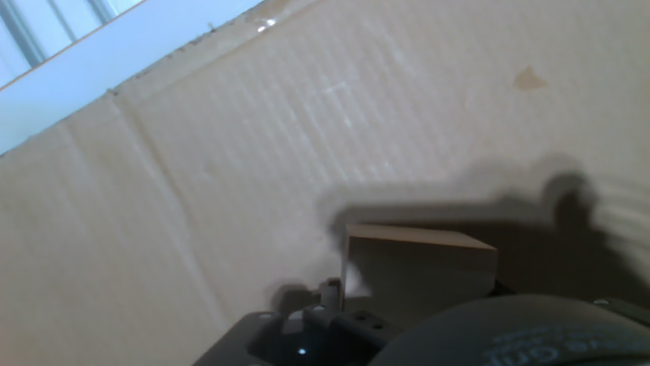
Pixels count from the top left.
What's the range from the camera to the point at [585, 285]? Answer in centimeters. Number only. 24.8
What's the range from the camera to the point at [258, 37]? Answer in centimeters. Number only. 24.2
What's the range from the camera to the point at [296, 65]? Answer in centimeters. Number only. 24.2
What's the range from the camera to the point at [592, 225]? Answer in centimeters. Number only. 24.6
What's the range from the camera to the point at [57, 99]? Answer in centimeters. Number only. 24.6
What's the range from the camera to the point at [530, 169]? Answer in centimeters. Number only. 24.5
